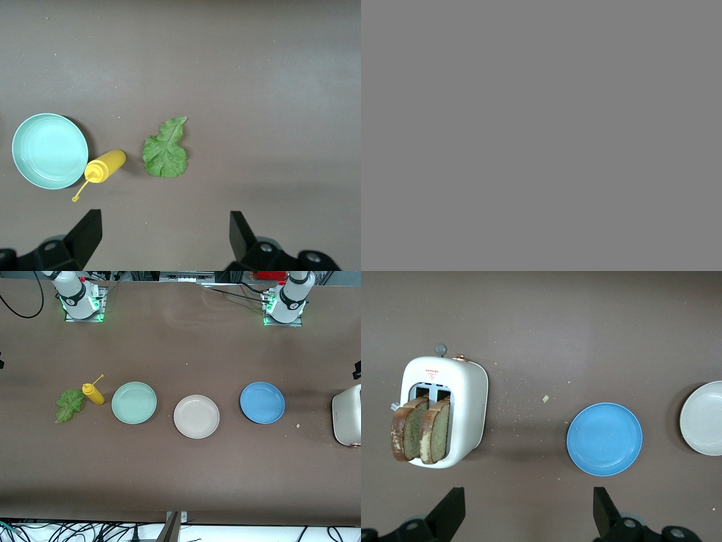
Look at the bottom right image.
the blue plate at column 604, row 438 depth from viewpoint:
59 cm
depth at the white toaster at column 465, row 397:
43 cm
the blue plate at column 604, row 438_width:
20 cm
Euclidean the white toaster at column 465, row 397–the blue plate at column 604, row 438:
37 cm
